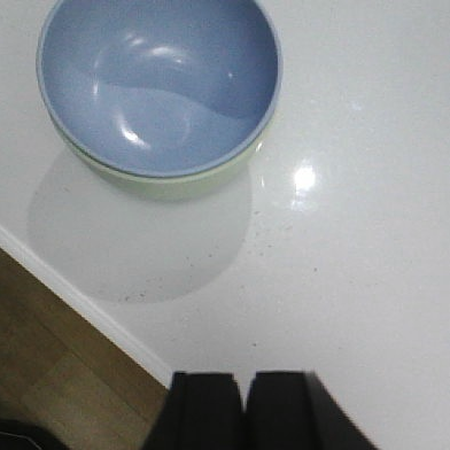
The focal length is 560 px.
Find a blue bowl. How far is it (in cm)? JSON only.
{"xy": [160, 86], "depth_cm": 37.2}
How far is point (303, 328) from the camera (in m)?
0.335
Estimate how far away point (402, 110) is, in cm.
40.2
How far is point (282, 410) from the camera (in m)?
0.100
